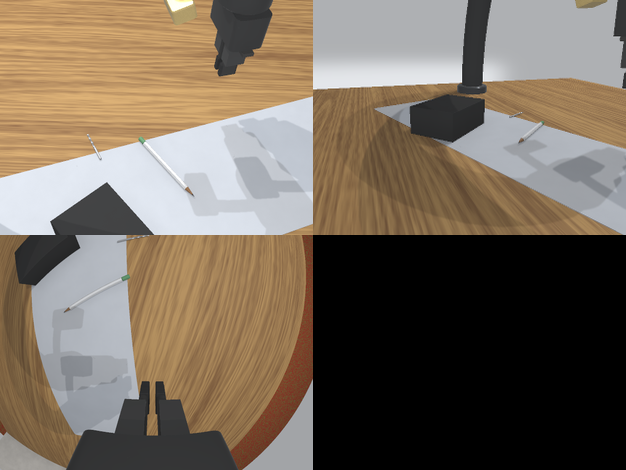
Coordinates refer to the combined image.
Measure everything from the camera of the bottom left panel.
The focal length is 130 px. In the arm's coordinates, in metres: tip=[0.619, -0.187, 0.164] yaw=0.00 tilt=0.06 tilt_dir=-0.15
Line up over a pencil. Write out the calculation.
Pencil: at (97, 291)
Going straight down, the gripper lands at: (149, 361)
Error right in the picture: about -0.083 m
Error up in the picture: about 0.119 m
Picture right, in the arm's axes = (cos(yaw), sin(yaw)) = (cos(0.00), sin(0.00)) = (1.000, 0.000)
Picture up, in the arm's axes = (-sin(yaw), cos(yaw)) = (0.000, 1.000)
Move = error right * picture right + error up * picture up = -0.083 * (1.000, 0.000) + 0.119 * (0.000, 1.000) = (-0.083, 0.119) m
Goal = tip + move = (0.619, -0.187) + (-0.083, 0.119) = (0.536, -0.068) m
Distance to move = sqrt((-0.083)^2 + 0.119^2) = 0.145 m
Lined up to begin with (within 0.02 m)? 0.145 >= 0.02, so no
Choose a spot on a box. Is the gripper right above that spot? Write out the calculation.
Box: at (46, 259)
Going straight down, the gripper lands at: (149, 361)
Error right in the picture: about -0.172 m
Error up in the picture: about 0.186 m
Picture right, in the arm's axes = (cos(yaw), sin(yaw)) = (cos(0.00), sin(0.00)) = (1.000, 0.000)
Picture up, in the arm's axes = (-sin(yaw), cos(yaw)) = (0.000, 1.000)
Move = error right * picture right + error up * picture up = -0.172 * (1.000, 0.000) + 0.186 * (0.000, 1.000) = (-0.172, 0.186) m
Goal = tip + move = (0.619, -0.187) + (-0.172, 0.186) = (0.447, -0.001) m
Distance to move = sqrt((-0.172)^2 + 0.186^2) = 0.253 m
Lined up (within 0.02 m)? 0.253 >= 0.02, so no
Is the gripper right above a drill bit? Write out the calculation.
Drill bit: at (132, 238)
Going straight down, the gripper lands at: (149, 361)
Error right in the picture: about -0.032 m
Error up in the picture: about 0.213 m
Picture right, in the arm's axes = (cos(yaw), sin(yaw)) = (cos(0.00), sin(0.00)) = (1.000, 0.000)
Picture up, in the arm's axes = (-sin(yaw), cos(yaw)) = (0.000, 1.000)
Move = error right * picture right + error up * picture up = -0.032 * (1.000, 0.000) + 0.213 * (0.000, 1.000) = (-0.032, 0.213) m
Goal = tip + move = (0.619, -0.187) + (-0.032, 0.213) = (0.587, 0.026) m
Distance to move = sqrt((-0.032)^2 + 0.213^2) = 0.215 m
Lined up (within 0.02 m)? 0.215 >= 0.02, so no
